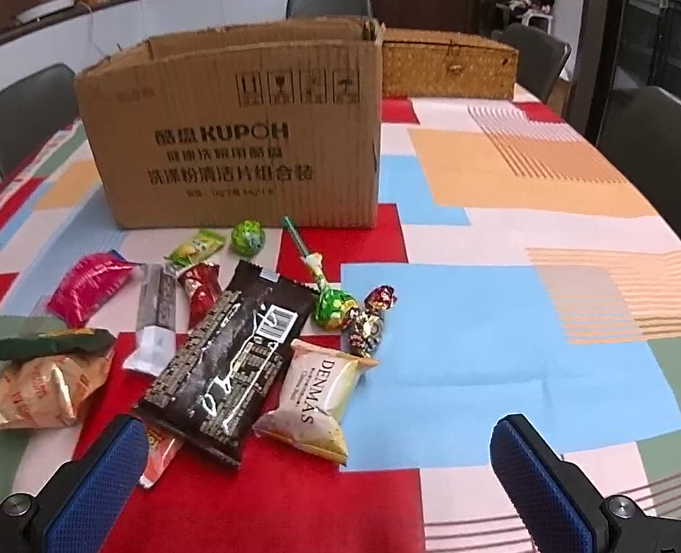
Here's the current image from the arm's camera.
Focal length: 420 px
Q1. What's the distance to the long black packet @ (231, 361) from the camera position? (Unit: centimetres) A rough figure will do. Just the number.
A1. 21

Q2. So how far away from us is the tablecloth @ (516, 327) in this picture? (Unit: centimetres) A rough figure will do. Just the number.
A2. 26

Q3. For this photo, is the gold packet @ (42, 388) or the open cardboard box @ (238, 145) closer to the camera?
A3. gold packet

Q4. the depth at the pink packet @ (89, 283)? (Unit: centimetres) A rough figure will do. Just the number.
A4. 26

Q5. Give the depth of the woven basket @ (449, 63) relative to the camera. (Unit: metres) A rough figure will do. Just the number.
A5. 0.58

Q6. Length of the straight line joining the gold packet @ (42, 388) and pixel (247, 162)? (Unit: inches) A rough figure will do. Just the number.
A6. 8

